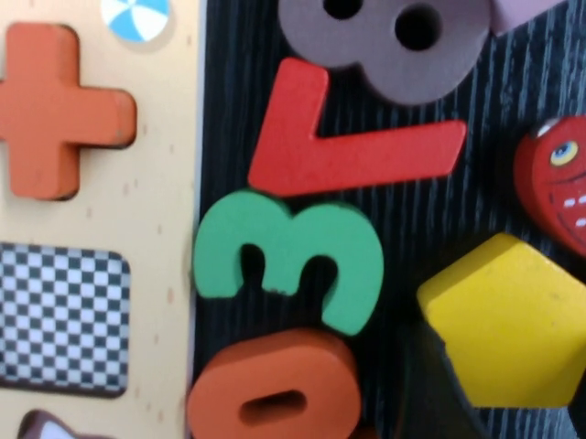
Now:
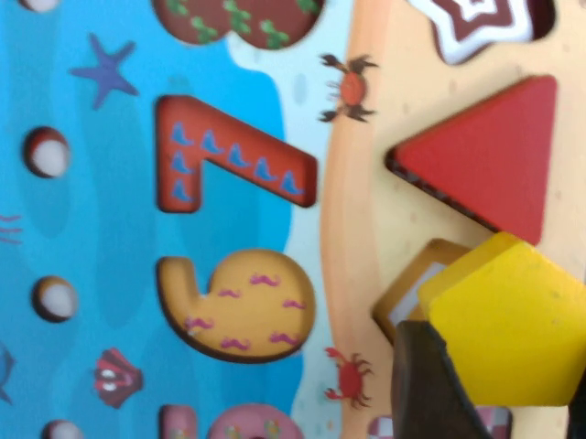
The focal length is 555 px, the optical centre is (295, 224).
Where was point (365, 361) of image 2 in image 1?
out of view
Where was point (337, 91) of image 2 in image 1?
out of view
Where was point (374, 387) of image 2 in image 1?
out of view
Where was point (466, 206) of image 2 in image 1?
out of view
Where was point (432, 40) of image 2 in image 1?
out of view
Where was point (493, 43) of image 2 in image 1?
out of view
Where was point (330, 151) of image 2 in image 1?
out of view
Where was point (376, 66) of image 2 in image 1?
out of view
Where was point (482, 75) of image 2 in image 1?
out of view
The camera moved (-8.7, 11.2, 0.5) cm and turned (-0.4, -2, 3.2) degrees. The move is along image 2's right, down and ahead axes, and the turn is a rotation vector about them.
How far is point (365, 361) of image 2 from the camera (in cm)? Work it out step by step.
Same point in image 1: out of view, so can't triangulate
Depth by eye ≈ 13.4 cm
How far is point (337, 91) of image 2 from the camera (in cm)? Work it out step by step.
Same point in image 1: out of view, so can't triangulate
Depth by eye ≈ 12.4 cm
